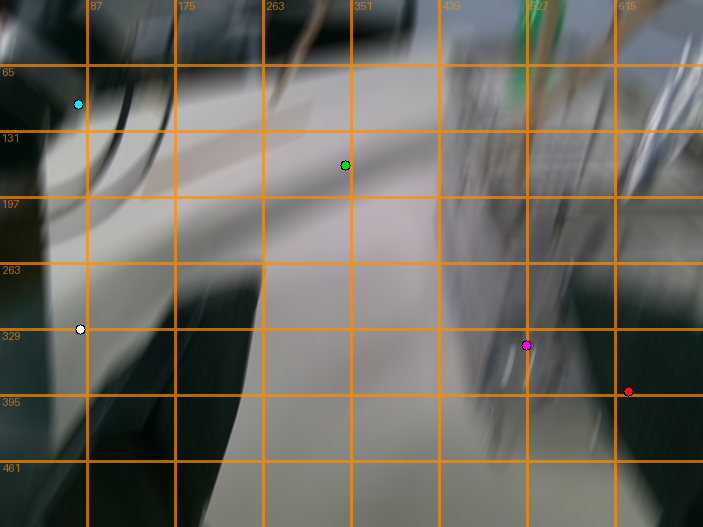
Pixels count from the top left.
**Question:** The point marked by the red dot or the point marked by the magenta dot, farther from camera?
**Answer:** The point marked by the magenta dot

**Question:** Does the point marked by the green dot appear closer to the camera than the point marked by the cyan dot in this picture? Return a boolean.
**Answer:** False

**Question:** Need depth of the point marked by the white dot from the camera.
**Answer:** 12.1 in

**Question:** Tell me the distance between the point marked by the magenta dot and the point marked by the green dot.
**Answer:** 13.4 in

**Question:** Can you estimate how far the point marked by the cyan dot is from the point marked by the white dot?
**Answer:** 6.1 in

